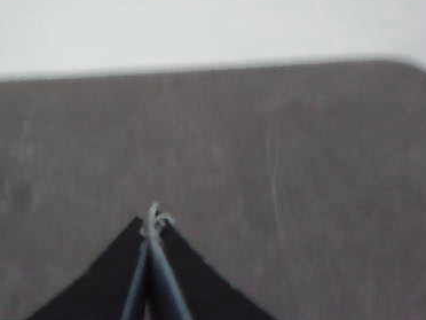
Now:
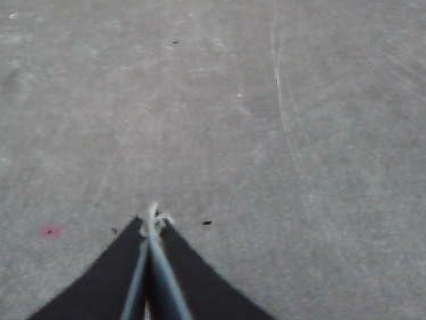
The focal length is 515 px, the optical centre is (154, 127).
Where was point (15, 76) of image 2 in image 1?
[27, 188]
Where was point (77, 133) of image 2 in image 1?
[84, 246]
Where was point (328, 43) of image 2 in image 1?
[320, 154]
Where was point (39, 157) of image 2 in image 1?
[48, 271]
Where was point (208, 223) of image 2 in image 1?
out of view
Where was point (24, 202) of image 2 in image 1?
hidden
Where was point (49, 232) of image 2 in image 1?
out of view
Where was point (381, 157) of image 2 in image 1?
[374, 271]
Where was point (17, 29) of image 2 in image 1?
[30, 142]
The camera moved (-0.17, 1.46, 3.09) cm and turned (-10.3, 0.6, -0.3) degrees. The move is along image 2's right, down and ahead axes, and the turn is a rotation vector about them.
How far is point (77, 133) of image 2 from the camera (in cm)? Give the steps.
Match in image 1: (84, 246)
Lens distortion: small
With the camera's turn undone = (84, 246) rotated by (10.3, -0.6, 0.3) degrees = (80, 151)
Shift in y = 151 - 133 = 18 px
Pixels from centre = 151 - 127 = 24 px
Depth = (focal length * move down - pixels from centre * move ahead) / shift = (515 * 1.46 - 24 * 3.09) / 18 = (751.9 - 74.16) / 18 = 677.74 / 18 = 37.7 cm
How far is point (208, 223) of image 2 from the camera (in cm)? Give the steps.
Match in image 1: out of view, so can't triangulate
Depth by eye ~ 29.4 cm
